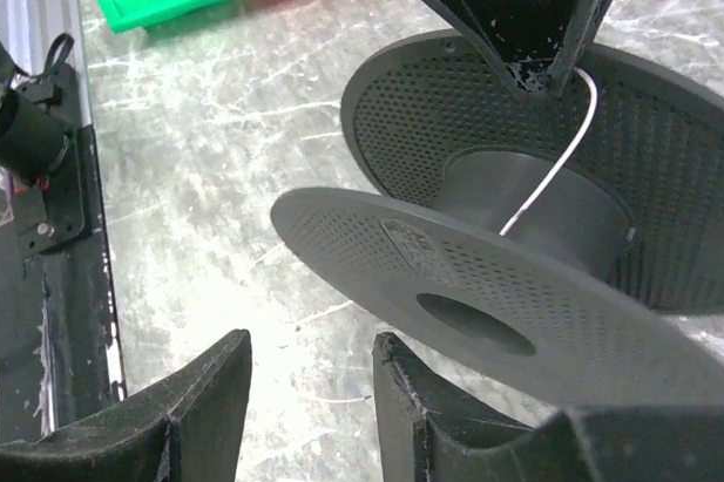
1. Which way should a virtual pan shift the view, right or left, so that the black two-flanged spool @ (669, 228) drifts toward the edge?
left
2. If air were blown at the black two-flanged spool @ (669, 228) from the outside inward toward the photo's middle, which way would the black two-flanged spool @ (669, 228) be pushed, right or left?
left
